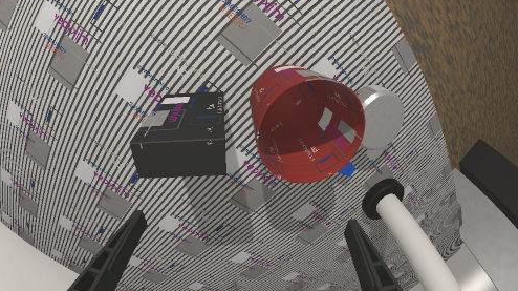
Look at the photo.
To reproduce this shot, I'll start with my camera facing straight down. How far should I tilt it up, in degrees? about 30 deg
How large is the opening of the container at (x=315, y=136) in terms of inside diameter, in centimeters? about 9.7 centimeters
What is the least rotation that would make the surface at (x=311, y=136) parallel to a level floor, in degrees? about 86 deg
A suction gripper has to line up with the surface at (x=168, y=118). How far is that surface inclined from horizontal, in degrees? about 90 deg
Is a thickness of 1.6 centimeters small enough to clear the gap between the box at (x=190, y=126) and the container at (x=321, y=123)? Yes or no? yes
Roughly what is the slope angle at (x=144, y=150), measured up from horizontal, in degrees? about 0 deg
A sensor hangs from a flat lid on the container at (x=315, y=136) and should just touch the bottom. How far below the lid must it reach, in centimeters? about 9.5 centimeters
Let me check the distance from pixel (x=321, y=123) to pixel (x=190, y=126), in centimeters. about 16.2 centimeters
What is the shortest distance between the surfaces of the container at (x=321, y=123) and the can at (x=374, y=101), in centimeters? about 3.5 centimeters
